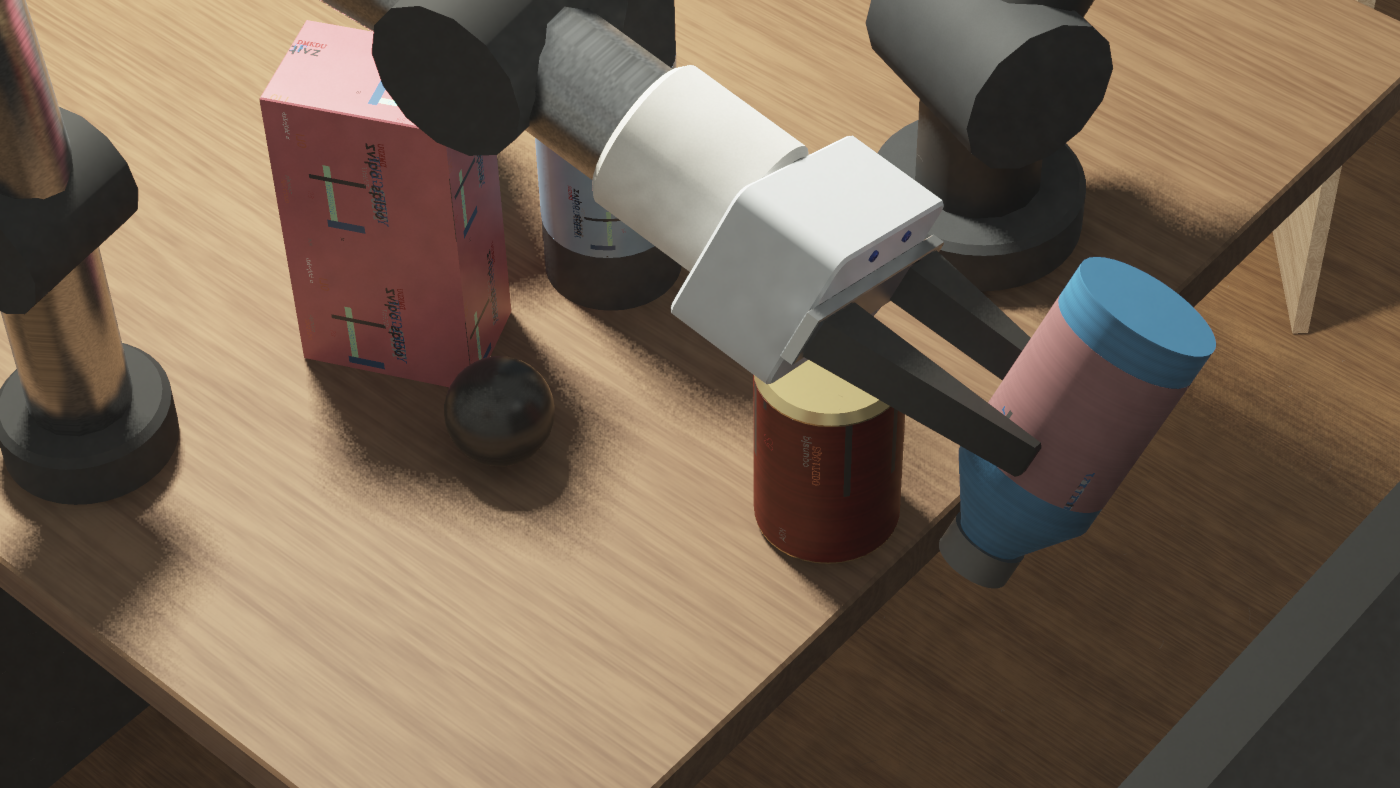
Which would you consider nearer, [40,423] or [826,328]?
[826,328]

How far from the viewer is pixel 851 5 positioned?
169.6cm

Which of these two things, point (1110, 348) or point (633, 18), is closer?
point (1110, 348)

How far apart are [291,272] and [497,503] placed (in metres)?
0.16

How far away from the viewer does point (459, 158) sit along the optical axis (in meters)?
1.38

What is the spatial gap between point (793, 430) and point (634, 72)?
311mm

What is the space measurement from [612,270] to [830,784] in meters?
0.81

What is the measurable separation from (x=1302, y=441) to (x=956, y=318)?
143.4 cm

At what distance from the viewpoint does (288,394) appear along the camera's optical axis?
1.48 meters

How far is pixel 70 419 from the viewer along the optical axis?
1408mm

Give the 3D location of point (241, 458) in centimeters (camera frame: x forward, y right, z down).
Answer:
(145.2, -23.8, 3.4)

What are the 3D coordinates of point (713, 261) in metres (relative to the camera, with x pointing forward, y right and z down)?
(1.014, 0.005, -0.048)

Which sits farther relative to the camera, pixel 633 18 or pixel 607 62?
pixel 633 18

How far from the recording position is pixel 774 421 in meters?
1.33

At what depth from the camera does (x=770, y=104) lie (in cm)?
163.5

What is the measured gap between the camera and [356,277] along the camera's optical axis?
4.727ft

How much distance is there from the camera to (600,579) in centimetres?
139.3

